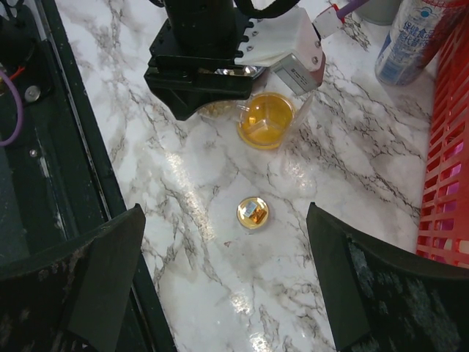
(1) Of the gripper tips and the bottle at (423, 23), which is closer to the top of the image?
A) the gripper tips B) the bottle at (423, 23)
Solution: B
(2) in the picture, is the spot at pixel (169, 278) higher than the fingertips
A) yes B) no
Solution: B
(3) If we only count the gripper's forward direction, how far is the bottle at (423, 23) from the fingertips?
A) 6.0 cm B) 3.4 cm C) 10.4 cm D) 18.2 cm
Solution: D
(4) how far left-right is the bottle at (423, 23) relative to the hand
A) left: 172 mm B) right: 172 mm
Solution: B
